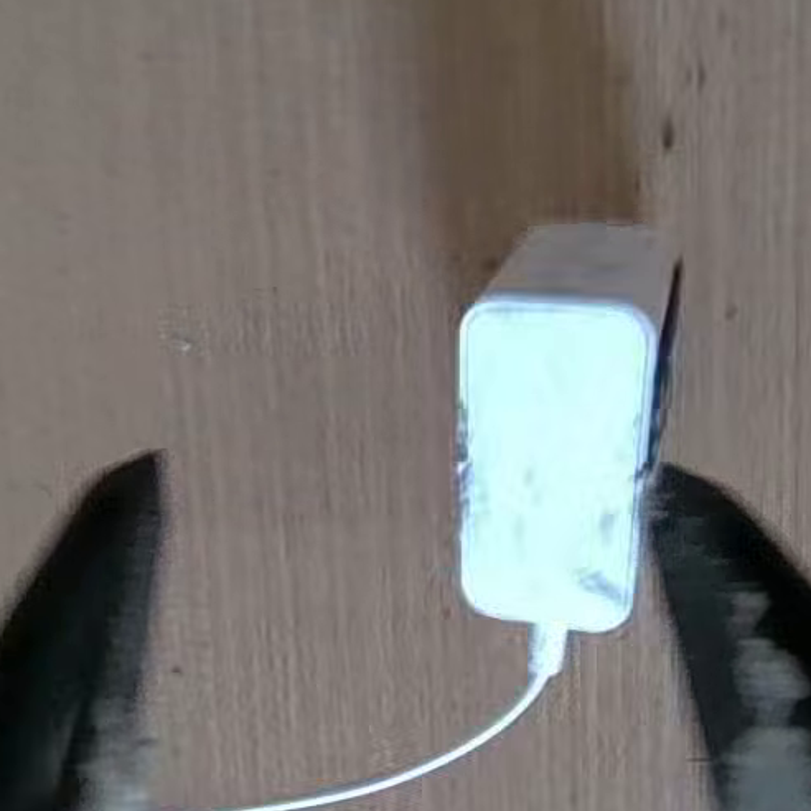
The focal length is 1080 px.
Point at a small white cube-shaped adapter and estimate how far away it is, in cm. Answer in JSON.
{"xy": [561, 323], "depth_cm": 14.5}
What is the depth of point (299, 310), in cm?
22.8
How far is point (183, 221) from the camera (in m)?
0.23
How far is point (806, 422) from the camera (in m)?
0.20
